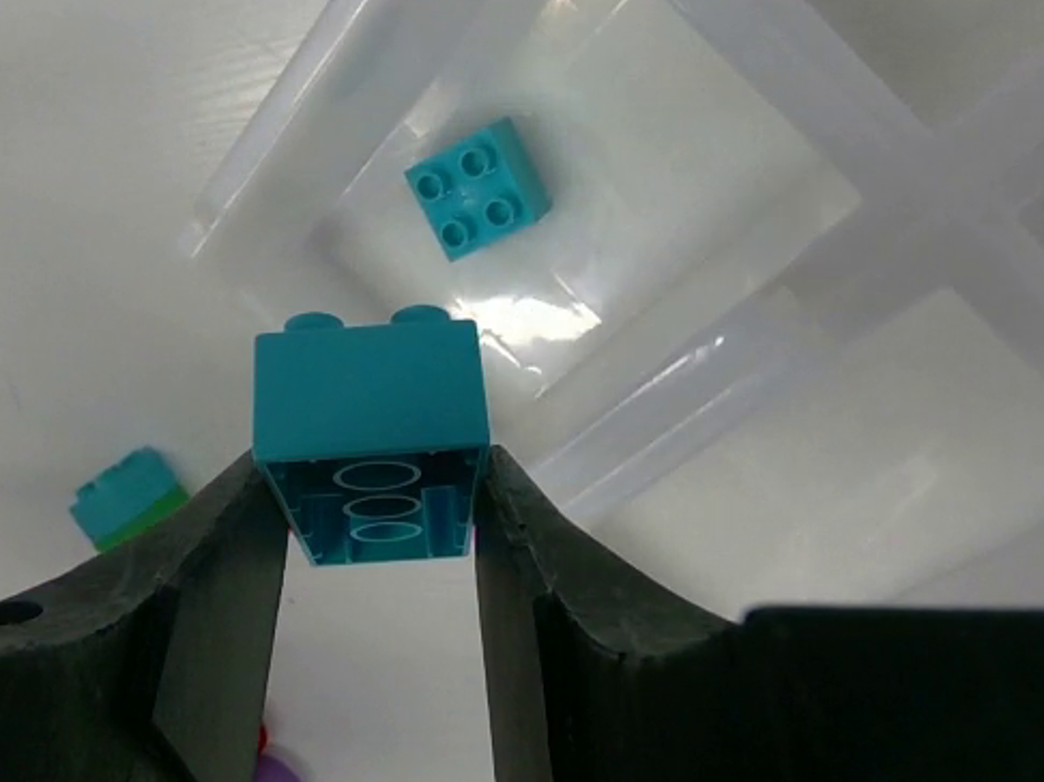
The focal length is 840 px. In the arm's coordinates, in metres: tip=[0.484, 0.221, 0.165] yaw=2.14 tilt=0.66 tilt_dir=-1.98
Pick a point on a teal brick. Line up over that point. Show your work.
Teal brick: at (368, 411)
Spot straight below the gripper: (381, 463)
Error right in the image ~ 0.012 m
Error up in the image ~ 0.023 m
Image right, in the arm's axes = (cos(yaw), sin(yaw)) = (cos(2.14), sin(2.14)) = (-0.539, 0.842)
Image up, in the arm's axes = (-sin(yaw), cos(yaw)) = (-0.842, -0.539)
Move = error right * image right + error up * image up = 0.012 * (-0.539, 0.842) + 0.023 * (-0.842, -0.539) = (-0.026, -0.002) m
Target = tip + move = (0.484, 0.221) + (-0.026, -0.002) = (0.458, 0.219) m
Distance to move = sqrt((-0.026)**2 + (-0.002)**2) = 0.026 m
Lined up already (within 0.02 m)? 0.026 >= 0.02, so no
